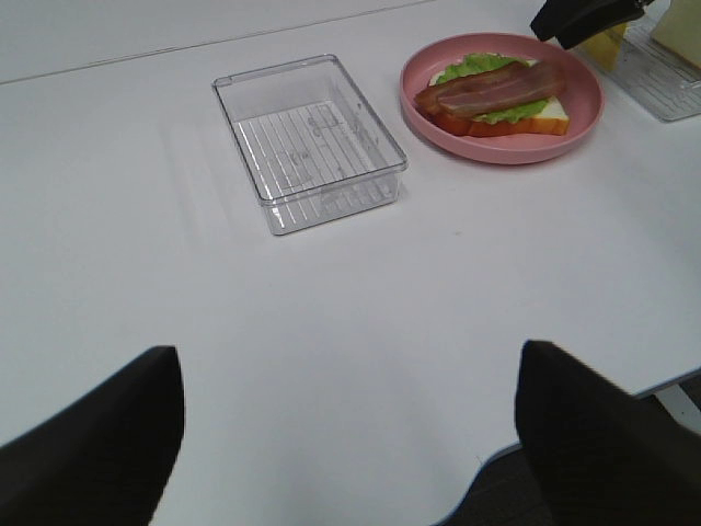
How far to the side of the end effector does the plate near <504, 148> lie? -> 15.2 centimeters to the right.
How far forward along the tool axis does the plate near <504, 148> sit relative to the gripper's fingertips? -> 40.3 centimeters.
